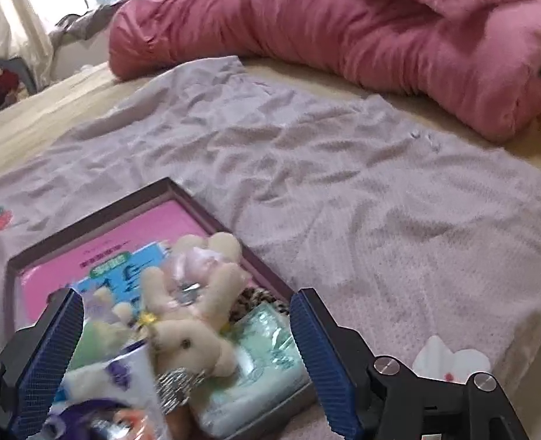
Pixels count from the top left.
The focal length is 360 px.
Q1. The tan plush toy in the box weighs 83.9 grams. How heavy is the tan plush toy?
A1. 83.9 grams

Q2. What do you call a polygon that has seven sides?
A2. A heptagon

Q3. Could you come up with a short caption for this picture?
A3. A dark box holding a tan plush toy and other colorful items sits on a grey cloth.

Q4. The surface at column 153, row 16 — depth?
A4. 96.2 centimetres

Q5. Please estimate how far the dark shallow box near column 103, row 213 lies from the point near column 190, row 325.
A5. 26.2 centimetres

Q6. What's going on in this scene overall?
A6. A dark open box sits on a rumpled grey cloth, holding a tan plush toy along with green, blue and patterned items. Black gripper fingers reach in from the bottom of the view, and a puffy dusty-red fabric item lies across the top.

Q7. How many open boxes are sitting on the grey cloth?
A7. There is one open box on the cloth.

